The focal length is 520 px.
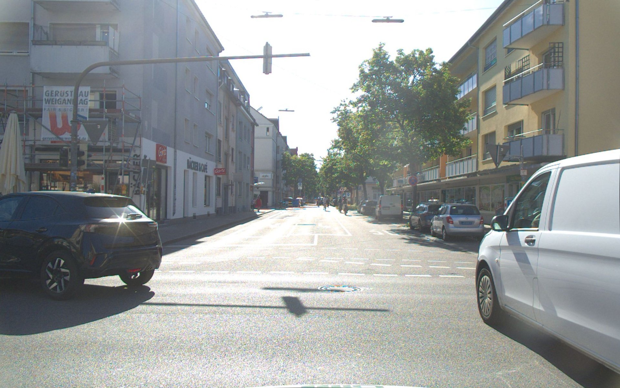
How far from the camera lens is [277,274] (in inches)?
413

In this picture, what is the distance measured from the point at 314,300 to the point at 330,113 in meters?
57.2

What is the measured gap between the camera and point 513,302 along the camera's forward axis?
5.73 m

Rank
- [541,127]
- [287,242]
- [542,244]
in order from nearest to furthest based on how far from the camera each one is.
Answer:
[542,244], [287,242], [541,127]

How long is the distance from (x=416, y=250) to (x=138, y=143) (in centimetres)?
1294

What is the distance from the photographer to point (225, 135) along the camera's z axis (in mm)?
44485

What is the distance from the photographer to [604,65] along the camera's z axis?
74.5 feet

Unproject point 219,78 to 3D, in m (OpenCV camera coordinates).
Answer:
(-7.15, -8.01, 39.04)

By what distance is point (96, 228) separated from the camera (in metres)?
7.29

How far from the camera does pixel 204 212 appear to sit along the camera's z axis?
35230mm

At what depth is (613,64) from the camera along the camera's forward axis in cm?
2268

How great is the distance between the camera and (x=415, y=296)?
832 cm

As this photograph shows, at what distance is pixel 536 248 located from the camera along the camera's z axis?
5026 millimetres

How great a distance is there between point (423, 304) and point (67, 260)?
201 inches

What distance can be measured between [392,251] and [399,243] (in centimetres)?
360

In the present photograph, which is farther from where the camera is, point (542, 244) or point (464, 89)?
point (464, 89)

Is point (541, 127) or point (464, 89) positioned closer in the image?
point (541, 127)

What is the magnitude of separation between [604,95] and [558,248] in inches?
841

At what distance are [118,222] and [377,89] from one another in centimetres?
2907

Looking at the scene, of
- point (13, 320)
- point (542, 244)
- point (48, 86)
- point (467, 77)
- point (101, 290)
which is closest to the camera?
point (542, 244)

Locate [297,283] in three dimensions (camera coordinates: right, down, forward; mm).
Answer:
(-320, 1585, 9355)

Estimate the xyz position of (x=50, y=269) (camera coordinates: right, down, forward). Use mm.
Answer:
(-3834, 1087, 7548)

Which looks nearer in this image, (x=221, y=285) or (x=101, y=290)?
(x=101, y=290)
